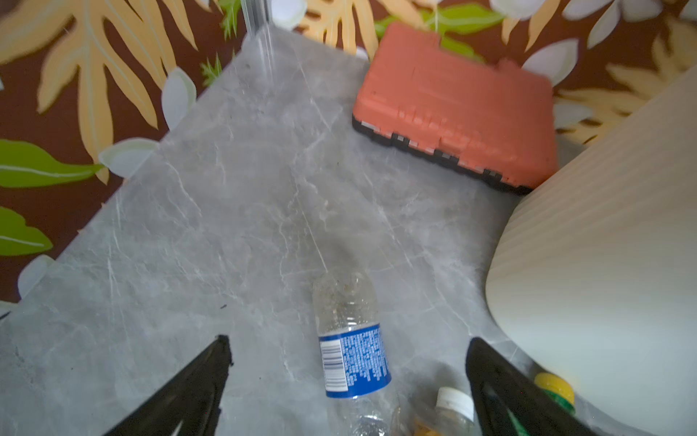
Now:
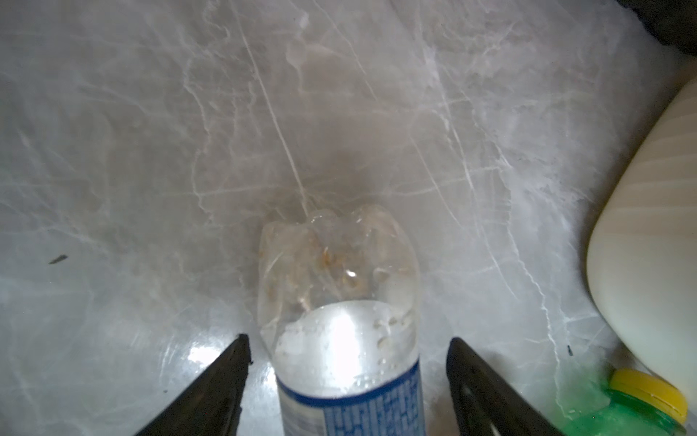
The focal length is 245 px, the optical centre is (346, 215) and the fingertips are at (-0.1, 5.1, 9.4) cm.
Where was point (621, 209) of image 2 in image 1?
[498, 266]
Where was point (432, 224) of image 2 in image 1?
[392, 285]
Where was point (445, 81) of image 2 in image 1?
[389, 219]
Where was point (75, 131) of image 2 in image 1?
[237, 252]
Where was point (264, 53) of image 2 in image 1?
[310, 216]
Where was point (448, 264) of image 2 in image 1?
[405, 307]
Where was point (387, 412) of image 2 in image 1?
[364, 341]
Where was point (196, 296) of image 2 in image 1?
[278, 324]
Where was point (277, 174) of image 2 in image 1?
[315, 264]
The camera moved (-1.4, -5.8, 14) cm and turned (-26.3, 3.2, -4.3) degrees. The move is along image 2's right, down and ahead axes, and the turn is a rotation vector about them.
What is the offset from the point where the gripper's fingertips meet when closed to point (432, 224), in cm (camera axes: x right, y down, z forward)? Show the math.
Same point in image 1: (392, 285)
Lens distortion: small
Corrected for the turn = (392, 285) rotated by (26.3, -3.2, 4.3) degrees = (376, 173)
Disparity in x = 376 − 432 = -56 px
Pixels from centre = 376 − 346 = 30 px
Depth = (focal length × move right − pixels from centre × move ahead) ÷ disparity = (245 × (-1.4) − 30 × 14) ÷ (-56) = (-343 − 420) ÷ (-56) = -763 ÷ (-56) = 13.6 cm
Right of the camera = (x − centre x) × depth ÷ focal length = (432 − 346) × 13.6 ÷ 245 = 4.8 cm
Down from the camera = (y − centre y) × depth ÷ focal length = (224 − 215) × 13.6 ÷ 245 = 0.5 cm
From the fingertips = (right, down, depth) − fingertips = (4.8, 0.5, 13.6) − (-0.1, 5.1, 9.4) = (4.9, -4.6, 4.2) cm
Between the fingers? no
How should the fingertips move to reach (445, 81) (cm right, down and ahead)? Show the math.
Same point in image 1: (389, 219)
Lens distortion: small
Corrected for the turn = (389, 219) rotated by (26.3, -3.2, 4.3) degrees = (383, 103)
Disparity in x = 383 − 445 = -62 px
Pixels from centre = 383 − 346 = 37 px
Depth = (focal length × move right − pixels from centre × move ahead) ÷ disparity = (245 × (-1.4) − 37 × 14) ÷ (-62) = (-343 − 518) ÷ (-62) = -861 ÷ (-62) = 13.9 cm
Right of the camera ≈ 5.6 cm
Down from the camera ≈ -7.1 cm
From the fingertips = (right, down, depth) − fingertips = (5.6, -7.1, 13.9) − (-0.1, 5.1, 9.4) = (5.7, -12.2, 4.5) cm
Between the fingers? no
